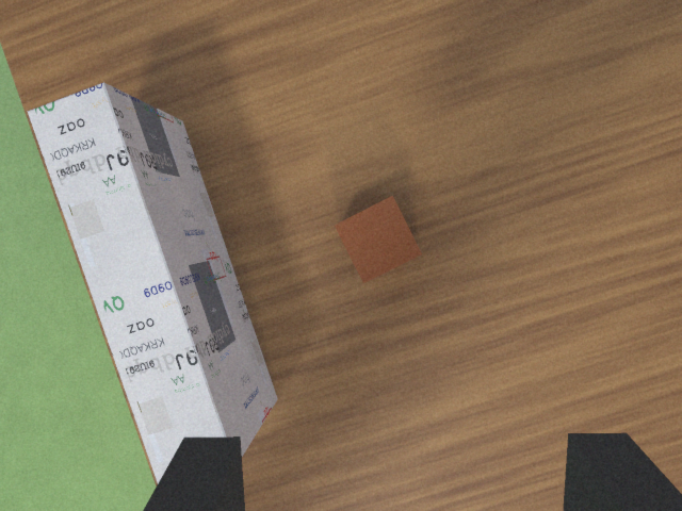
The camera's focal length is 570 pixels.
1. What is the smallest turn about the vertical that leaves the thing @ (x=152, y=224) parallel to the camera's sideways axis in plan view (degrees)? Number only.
71
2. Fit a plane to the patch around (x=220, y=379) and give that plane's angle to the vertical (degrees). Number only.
0
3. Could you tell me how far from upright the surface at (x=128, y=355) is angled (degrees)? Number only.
90
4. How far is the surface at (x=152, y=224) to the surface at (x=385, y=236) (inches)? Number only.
5.3
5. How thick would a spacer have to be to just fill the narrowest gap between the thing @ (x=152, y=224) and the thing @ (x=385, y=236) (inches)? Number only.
3.1
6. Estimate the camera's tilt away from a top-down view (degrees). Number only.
6
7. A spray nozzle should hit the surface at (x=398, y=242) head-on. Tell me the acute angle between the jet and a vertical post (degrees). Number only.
0
